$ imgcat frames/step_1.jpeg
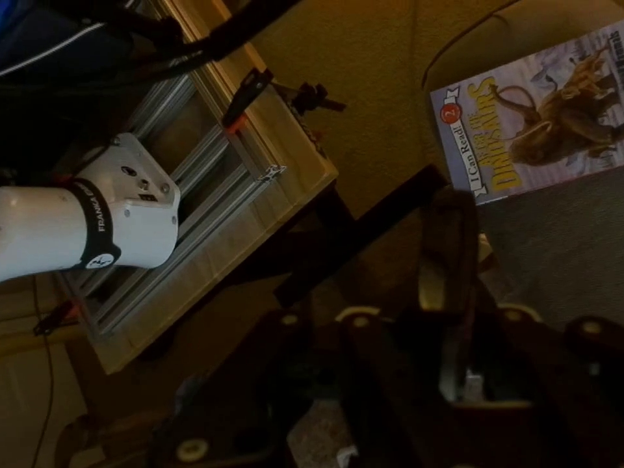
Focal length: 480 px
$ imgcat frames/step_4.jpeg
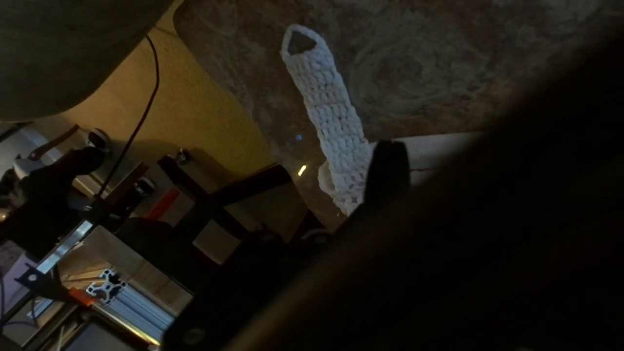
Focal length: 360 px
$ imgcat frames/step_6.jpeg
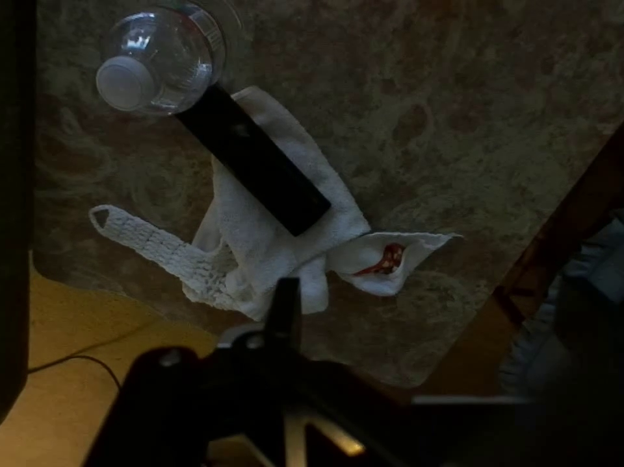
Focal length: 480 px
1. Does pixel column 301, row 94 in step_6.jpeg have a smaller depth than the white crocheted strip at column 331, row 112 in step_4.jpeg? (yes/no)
no
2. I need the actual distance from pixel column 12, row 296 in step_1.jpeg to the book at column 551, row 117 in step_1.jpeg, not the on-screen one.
roughly 2.245 metres
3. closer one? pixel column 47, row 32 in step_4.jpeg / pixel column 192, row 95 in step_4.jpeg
pixel column 47, row 32 in step_4.jpeg
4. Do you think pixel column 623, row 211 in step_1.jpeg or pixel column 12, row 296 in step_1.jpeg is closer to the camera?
pixel column 623, row 211 in step_1.jpeg
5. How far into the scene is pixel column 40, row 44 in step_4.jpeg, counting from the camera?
roughly 0.238 metres
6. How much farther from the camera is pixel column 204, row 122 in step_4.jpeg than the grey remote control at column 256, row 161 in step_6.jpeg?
0.979 metres
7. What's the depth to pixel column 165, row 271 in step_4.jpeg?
roughly 0.498 metres
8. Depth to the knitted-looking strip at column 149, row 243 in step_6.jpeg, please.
roughly 0.540 metres
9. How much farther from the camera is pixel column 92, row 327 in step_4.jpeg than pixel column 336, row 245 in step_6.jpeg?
0.254 metres
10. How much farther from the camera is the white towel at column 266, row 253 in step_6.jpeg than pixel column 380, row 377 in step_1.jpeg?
0.361 metres
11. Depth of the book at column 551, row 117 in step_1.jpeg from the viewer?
roughly 0.530 metres
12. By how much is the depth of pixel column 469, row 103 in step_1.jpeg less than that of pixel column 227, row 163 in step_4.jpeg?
0.999 metres
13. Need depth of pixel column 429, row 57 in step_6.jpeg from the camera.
roughly 0.412 metres
